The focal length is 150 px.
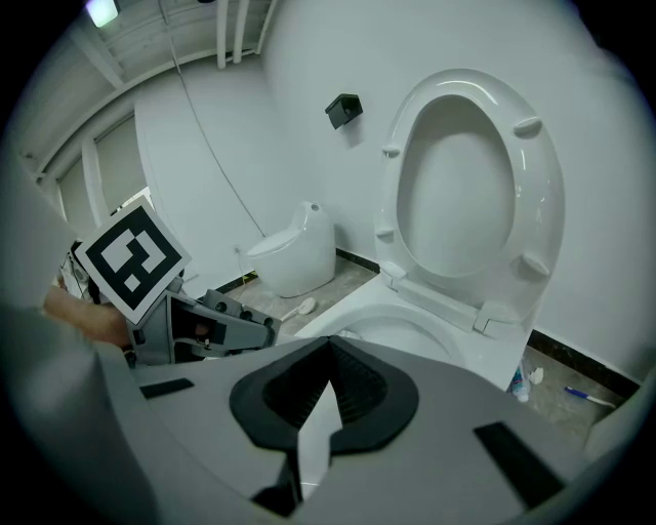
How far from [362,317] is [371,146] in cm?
81.0

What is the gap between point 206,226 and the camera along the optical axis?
135.5 centimetres

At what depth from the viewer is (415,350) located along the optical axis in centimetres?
34.4

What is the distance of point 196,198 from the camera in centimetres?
123.2

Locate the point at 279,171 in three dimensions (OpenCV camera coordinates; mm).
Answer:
(-572, -980, 1520)

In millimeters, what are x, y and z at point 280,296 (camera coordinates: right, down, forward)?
(-421, 300, 1226)

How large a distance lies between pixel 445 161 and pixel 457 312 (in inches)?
11.30

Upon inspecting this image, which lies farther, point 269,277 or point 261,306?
point 261,306

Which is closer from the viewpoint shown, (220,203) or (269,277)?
(269,277)

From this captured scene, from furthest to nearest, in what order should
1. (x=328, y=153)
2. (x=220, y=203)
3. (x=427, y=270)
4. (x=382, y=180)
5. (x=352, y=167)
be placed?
(x=220, y=203) > (x=328, y=153) > (x=352, y=167) > (x=382, y=180) > (x=427, y=270)

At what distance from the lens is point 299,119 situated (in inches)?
40.95

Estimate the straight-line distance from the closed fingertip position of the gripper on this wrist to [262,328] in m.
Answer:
0.10

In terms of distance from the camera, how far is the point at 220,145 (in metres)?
1.18

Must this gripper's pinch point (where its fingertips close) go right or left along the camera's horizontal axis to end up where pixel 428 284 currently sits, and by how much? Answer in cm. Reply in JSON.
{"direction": "right", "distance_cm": 20.9}

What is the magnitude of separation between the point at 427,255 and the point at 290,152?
1765mm

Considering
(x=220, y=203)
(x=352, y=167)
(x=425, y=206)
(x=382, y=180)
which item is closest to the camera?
(x=425, y=206)

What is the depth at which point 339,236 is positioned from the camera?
1.41 meters

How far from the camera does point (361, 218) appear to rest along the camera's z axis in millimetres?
1038

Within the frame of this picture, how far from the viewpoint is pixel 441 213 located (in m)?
0.27

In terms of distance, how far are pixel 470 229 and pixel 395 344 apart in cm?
34.3

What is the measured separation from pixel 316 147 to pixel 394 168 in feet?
3.54

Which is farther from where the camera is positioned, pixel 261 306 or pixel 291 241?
pixel 261 306

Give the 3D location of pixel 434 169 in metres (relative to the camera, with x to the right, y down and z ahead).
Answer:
(0.212, -0.188, 0.257)

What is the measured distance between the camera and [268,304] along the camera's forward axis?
46.37 inches

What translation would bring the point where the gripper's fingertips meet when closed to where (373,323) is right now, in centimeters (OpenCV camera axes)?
(11.9, 11.3, 27.8)

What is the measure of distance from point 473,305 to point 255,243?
1826 mm

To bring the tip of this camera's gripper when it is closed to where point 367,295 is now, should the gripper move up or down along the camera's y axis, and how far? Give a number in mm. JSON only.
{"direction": "down", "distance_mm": 38}
